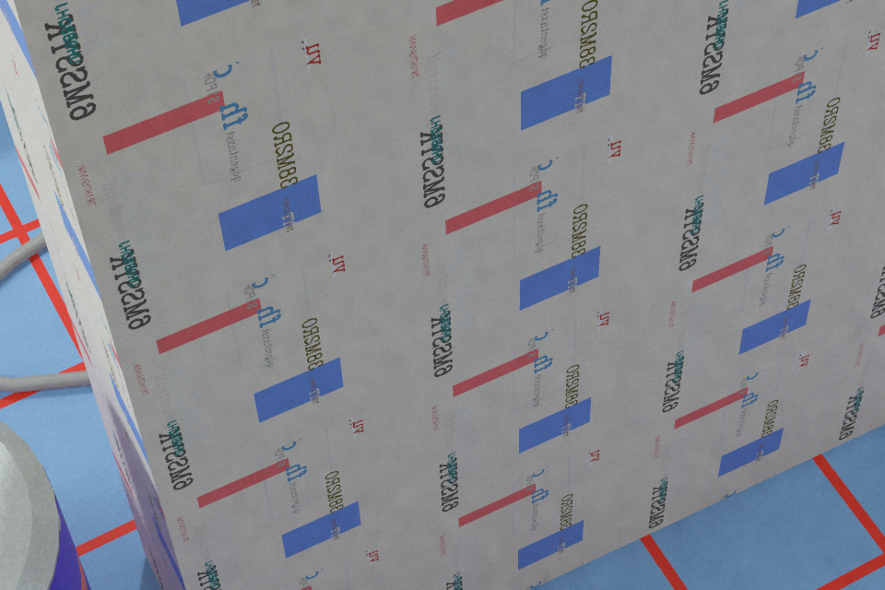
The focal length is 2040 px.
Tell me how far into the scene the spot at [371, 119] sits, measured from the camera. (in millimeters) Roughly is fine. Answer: 319 mm
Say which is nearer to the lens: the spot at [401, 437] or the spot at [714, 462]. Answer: The spot at [401, 437]
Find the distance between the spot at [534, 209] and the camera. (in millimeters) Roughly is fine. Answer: 360 mm
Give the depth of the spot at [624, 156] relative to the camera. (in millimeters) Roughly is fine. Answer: 360 mm
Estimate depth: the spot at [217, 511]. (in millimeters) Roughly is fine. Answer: 388 mm
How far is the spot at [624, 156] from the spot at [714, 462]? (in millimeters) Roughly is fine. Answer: 136 mm
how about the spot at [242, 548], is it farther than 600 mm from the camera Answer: No
